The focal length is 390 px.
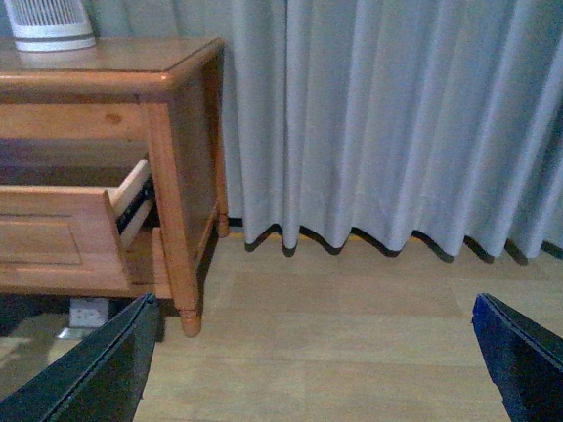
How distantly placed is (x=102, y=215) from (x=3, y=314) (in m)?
0.569

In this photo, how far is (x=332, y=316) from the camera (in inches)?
32.64

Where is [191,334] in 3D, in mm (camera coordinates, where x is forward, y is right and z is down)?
(755, -177, 242)

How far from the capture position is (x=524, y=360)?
81 mm

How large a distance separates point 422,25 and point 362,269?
55.1cm

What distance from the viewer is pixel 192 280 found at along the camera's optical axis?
636mm

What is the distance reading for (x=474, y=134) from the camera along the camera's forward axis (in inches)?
31.58

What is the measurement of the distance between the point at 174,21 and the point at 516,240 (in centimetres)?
94.7

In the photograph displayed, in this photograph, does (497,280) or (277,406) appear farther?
(497,280)

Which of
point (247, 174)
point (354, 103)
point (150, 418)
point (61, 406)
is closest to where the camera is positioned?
point (61, 406)

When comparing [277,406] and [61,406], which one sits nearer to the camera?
[61,406]

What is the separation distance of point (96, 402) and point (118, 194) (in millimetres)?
490

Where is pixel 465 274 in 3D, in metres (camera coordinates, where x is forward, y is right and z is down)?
(0.951, 0.454, 0.158)

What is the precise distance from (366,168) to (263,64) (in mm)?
317

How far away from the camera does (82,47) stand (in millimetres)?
687

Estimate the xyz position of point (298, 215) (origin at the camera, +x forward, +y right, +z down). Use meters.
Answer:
(0.957, 0.042, 0.011)

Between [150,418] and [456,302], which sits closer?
[150,418]

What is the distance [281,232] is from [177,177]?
23.39 inches

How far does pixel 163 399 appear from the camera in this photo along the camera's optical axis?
25.78 inches

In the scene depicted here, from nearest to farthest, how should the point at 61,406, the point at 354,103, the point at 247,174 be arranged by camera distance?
1. the point at 61,406
2. the point at 354,103
3. the point at 247,174

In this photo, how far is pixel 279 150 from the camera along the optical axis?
2.974ft

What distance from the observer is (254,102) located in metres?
0.820

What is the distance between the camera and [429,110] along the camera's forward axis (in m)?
0.782
